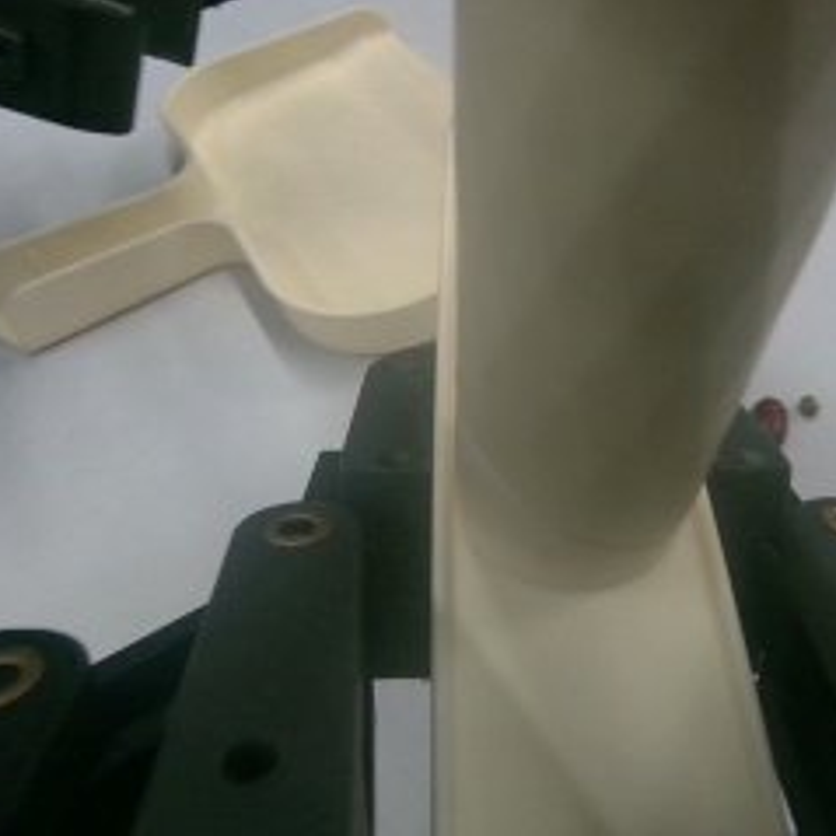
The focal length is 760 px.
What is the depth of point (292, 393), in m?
0.205
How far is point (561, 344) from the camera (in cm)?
5.9
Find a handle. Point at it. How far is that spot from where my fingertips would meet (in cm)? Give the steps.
Where the fingertips would meet: pixel (538, 460), depth: about 11.2 cm
Handle: pixel (50, 285), depth: about 21.6 cm
Ahead = object depth - fingertip depth = 21.6 - 11.2 = 10.4 cm
Right of the fingertips: about -13.1 cm
Down from the fingertips: about -4.4 cm
Total distance = sqrt(ahead^2 + right^2 + down^2) = sqrt(10.4^2 + (-13.1)^2 + (-4.4)^2) = 17.3 cm
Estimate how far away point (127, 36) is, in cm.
14.5
